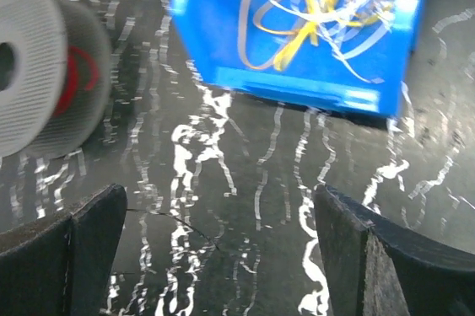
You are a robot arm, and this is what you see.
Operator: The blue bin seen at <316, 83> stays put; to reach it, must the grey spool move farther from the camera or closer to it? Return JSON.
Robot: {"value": "closer"}
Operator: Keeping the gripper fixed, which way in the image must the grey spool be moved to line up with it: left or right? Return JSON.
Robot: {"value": "right"}
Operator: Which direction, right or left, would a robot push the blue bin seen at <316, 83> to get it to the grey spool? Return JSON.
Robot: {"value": "left"}
